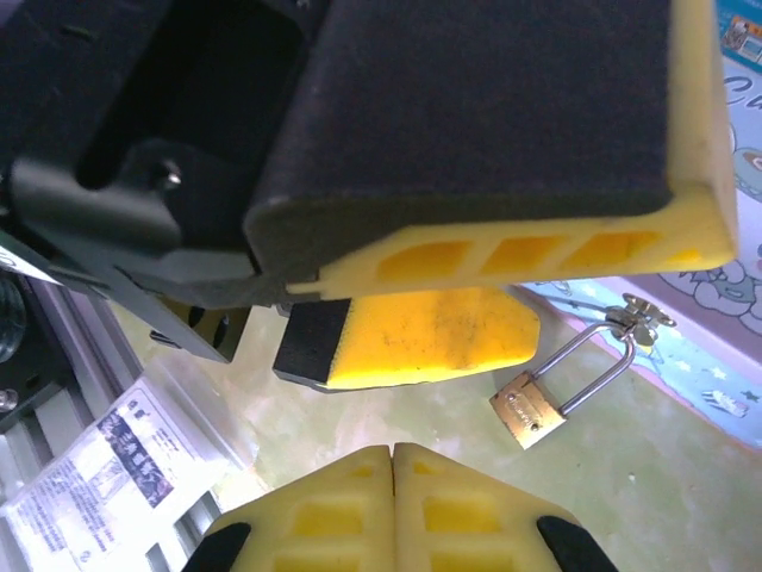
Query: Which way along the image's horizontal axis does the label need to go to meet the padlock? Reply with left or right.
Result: right
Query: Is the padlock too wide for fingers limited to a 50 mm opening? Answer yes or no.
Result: no
